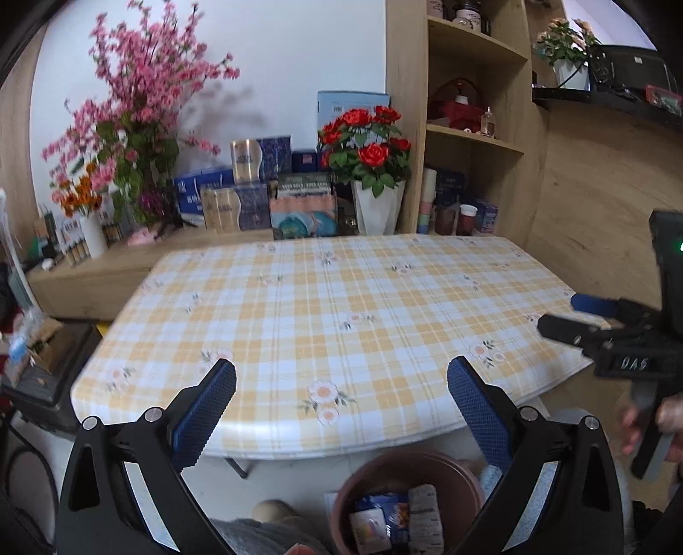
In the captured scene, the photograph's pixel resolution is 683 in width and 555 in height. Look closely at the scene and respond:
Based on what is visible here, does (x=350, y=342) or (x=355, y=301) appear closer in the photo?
(x=350, y=342)

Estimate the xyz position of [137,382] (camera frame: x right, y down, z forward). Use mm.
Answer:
(-327, 159, 310)

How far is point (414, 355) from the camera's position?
0.39m

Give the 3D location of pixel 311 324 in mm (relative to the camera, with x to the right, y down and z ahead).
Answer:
(-49, 71, 453)

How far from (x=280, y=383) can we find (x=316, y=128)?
3.104 ft

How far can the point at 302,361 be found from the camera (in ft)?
1.25

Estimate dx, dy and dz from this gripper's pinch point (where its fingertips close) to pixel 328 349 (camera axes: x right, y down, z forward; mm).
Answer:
(-17, 68, 272)

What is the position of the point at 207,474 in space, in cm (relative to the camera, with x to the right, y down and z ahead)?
(-40.2, 58.1, 56.6)

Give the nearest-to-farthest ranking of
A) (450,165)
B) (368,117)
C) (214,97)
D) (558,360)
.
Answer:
1. (558,360)
2. (368,117)
3. (214,97)
4. (450,165)

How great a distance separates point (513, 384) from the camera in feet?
1.08

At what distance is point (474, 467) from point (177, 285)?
994 mm

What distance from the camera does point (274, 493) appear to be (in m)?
0.55

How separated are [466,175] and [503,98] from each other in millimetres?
425

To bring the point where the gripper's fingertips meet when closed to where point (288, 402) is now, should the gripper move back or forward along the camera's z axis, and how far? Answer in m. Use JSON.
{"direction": "forward", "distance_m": 0.189}

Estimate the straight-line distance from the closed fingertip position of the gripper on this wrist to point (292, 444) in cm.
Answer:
23.0

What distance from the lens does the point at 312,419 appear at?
30.0cm

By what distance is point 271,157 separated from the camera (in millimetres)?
815

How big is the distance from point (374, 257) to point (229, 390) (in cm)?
59.5

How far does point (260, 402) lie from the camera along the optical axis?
31.5 centimetres

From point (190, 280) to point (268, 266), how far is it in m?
0.20

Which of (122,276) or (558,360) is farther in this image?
(122,276)

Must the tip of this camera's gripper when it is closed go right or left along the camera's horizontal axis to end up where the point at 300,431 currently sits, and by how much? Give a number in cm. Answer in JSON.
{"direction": "left", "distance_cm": 4.9}

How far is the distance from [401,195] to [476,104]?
1.977 ft

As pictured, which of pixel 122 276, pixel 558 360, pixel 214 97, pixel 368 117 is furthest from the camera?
pixel 214 97

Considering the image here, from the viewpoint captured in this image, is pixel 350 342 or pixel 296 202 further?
pixel 296 202

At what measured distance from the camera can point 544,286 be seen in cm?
56.5

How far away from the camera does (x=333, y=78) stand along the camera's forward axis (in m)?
0.80
